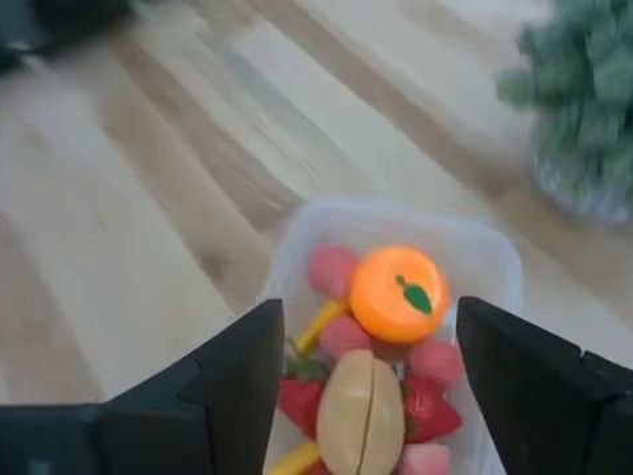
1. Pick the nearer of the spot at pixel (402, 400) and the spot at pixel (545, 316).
spot at pixel (402, 400)
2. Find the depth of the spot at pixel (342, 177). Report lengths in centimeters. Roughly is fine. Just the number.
31
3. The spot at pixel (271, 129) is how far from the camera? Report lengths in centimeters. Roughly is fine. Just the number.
34
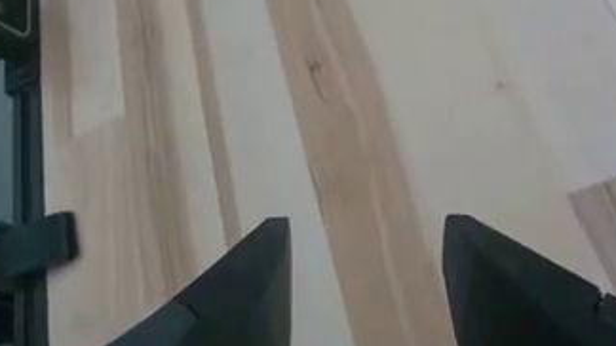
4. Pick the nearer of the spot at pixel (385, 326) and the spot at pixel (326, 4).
spot at pixel (385, 326)
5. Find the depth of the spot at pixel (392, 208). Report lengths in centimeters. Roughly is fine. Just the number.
24
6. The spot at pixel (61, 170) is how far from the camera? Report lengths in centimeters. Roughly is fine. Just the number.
32
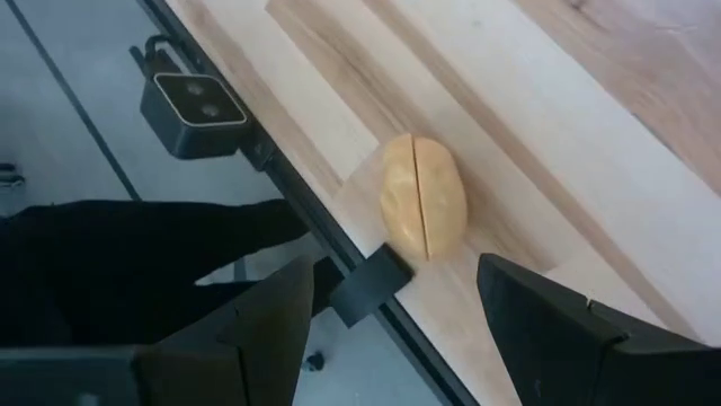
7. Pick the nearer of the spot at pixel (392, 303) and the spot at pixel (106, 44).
spot at pixel (392, 303)
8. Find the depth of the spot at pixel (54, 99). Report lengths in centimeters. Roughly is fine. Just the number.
210
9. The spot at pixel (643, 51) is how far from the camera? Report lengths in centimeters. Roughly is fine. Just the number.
14
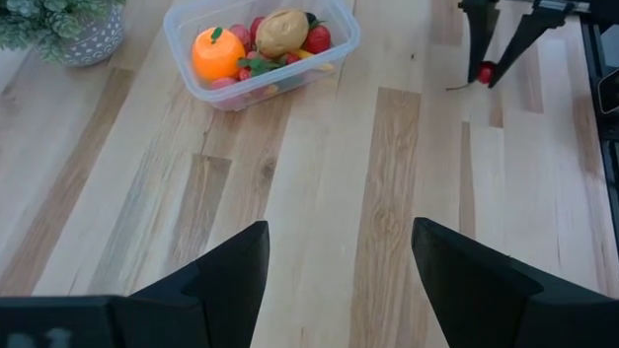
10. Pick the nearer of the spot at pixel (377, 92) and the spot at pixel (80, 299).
spot at pixel (80, 299)
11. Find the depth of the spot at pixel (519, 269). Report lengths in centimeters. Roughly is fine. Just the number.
7
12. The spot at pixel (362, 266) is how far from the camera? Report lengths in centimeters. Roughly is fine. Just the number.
28
